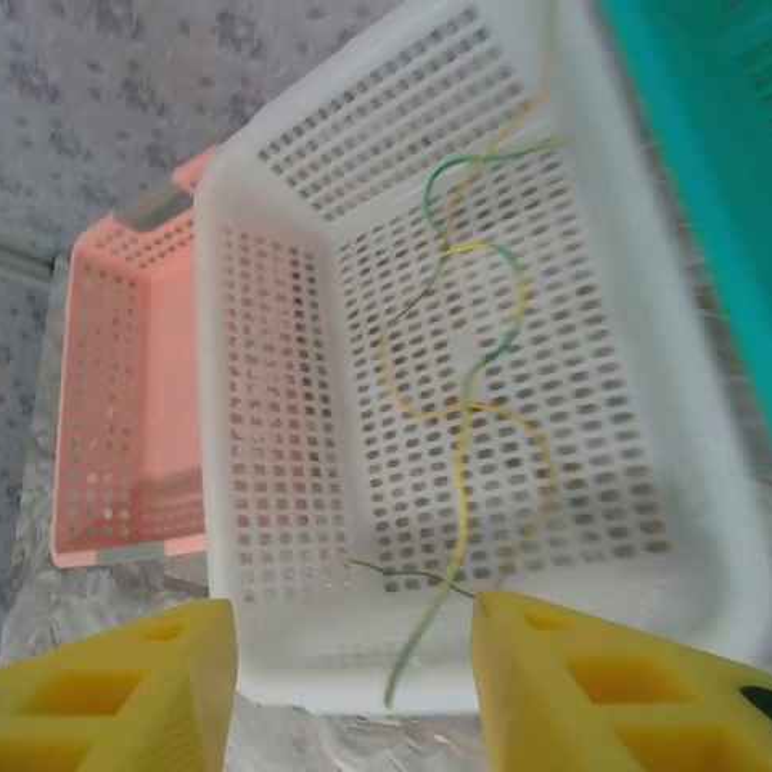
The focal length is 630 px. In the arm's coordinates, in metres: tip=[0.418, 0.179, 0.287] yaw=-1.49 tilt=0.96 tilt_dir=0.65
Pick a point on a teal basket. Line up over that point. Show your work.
Teal basket: at (747, 81)
Going straight down, the gripper lands at: (698, 597)
Gap right in the picture ~ 0.070 m
Gap up in the picture ~ 0.256 m
Picture right, in the arm's axes = (cos(yaw), sin(yaw)) = (cos(-1.49), sin(-1.49)) = (0.081, -0.997)
Picture up, in the arm's axes = (-sin(yaw), cos(yaw)) = (0.997, 0.081)
Move = gap right * picture right + gap up * picture up = 0.070 * (0.081, -0.997) + 0.256 * (0.997, 0.081) = (0.261, -0.049) m
New position = tip + move = (0.418, 0.179) + (0.261, -0.049) = (0.679, 0.130) m
Distance to move = sqrt(0.261**2 + (-0.049)**2) = 0.266 m
Lined up before moving (within 0.02 m)? 0.266 >= 0.02, so no
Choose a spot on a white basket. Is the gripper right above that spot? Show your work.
White basket: at (317, 245)
Going straight down, the gripper lands at: (698, 597)
Gap right in the picture ~ -0.210 m
Gap up in the picture ~ 0.257 m
Picture right, in the arm's axes = (cos(yaw), sin(yaw)) = (cos(-1.49), sin(-1.49)) = (0.081, -0.997)
Picture up, in the arm's axes = (-sin(yaw), cos(yaw)) = (0.997, 0.081)
Move = gap right * picture right + gap up * picture up = -0.210 * (0.081, -0.997) + 0.257 * (0.997, 0.081) = (0.239, 0.230) m
New position = tip + move = (0.418, 0.179) + (0.239, 0.230) = (0.657, 0.409) m
Distance to move = sqrt(0.239**2 + 0.230**2) = 0.332 m
Lined up (within 0.02 m)? 0.332 >= 0.02, so no
